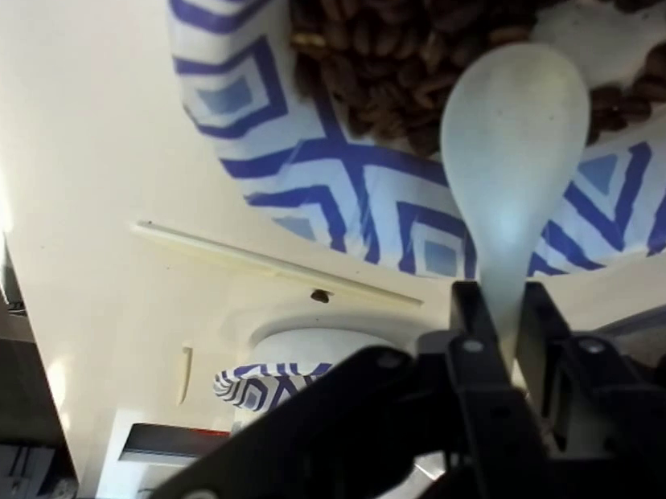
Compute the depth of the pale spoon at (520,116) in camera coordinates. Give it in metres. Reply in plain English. In camera coordinates, the pale spoon at (520,116) has a depth of 0.142 m.
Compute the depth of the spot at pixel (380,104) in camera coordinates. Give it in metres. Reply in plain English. In camera coordinates, the spot at pixel (380,104) has a depth of 0.162 m.
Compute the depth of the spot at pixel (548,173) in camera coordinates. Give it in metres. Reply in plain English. In camera coordinates, the spot at pixel (548,173) has a depth of 0.146 m.
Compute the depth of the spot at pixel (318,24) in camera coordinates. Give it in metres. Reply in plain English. In camera coordinates, the spot at pixel (318,24) has a depth of 0.143 m.
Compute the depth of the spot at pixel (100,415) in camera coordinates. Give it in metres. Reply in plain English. In camera coordinates, the spot at pixel (100,415) has a depth of 0.749 m.
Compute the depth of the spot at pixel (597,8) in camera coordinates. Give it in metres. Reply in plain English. In camera coordinates, the spot at pixel (597,8) has a depth of 0.137 m.
